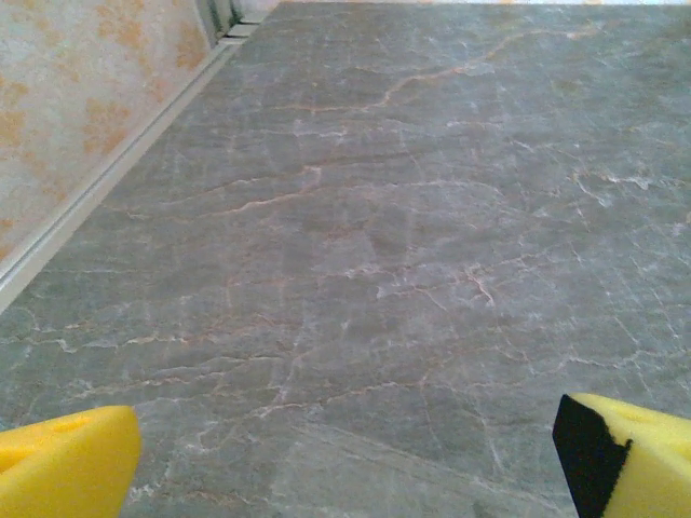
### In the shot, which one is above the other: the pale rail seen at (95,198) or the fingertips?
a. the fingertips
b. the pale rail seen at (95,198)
b

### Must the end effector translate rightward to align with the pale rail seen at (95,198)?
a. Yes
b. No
b

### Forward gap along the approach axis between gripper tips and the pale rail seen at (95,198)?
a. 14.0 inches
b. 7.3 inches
b

